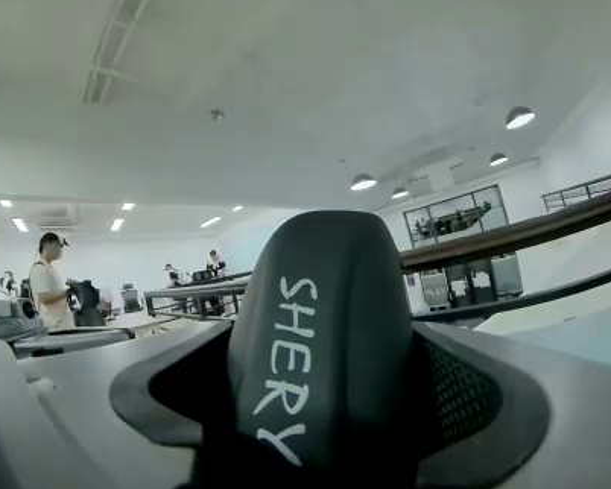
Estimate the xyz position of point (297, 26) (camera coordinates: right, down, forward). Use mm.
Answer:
(-138, -2511, 1957)

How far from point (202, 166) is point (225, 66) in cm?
156.1

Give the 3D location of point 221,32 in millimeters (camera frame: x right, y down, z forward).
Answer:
(-1001, -2317, 1845)

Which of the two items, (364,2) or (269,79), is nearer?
(364,2)

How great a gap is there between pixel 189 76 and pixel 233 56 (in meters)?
0.655

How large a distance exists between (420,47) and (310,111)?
2.095m

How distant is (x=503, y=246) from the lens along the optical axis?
1.769ft

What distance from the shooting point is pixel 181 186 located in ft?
10.415

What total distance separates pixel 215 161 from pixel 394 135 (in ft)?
13.146

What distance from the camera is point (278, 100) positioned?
10.619 ft

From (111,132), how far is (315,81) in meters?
2.986

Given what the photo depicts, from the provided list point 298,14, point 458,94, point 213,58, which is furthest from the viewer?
point 458,94

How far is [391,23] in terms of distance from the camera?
1.960m

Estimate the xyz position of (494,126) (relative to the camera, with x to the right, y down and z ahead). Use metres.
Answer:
(4.958, -2.919, 4.367)

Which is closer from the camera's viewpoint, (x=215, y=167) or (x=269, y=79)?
(x=269, y=79)

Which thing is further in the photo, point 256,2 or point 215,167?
point 215,167

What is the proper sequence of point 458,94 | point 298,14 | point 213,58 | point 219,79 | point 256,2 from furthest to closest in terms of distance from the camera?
1. point 458,94
2. point 219,79
3. point 213,58
4. point 298,14
5. point 256,2

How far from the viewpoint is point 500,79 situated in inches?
107.85

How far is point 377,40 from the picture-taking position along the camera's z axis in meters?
2.226

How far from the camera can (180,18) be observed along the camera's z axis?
1528 mm

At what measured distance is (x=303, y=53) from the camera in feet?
7.836

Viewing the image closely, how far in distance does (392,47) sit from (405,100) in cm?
134.7

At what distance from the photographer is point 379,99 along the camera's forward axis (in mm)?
3483
